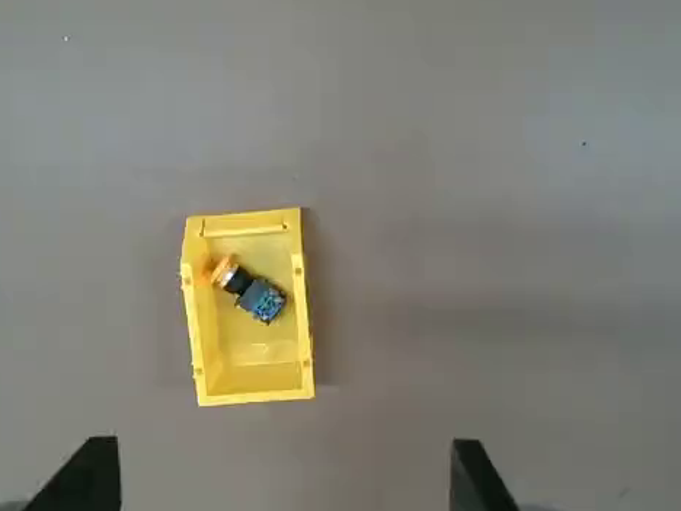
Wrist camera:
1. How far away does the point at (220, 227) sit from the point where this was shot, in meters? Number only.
0.553
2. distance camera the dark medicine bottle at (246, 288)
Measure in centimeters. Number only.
57.8
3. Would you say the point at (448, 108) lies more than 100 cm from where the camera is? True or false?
False
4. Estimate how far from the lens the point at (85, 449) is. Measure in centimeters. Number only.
12.5
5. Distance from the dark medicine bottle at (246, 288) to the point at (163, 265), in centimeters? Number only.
9.6
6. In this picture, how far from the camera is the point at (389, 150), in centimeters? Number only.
58.5
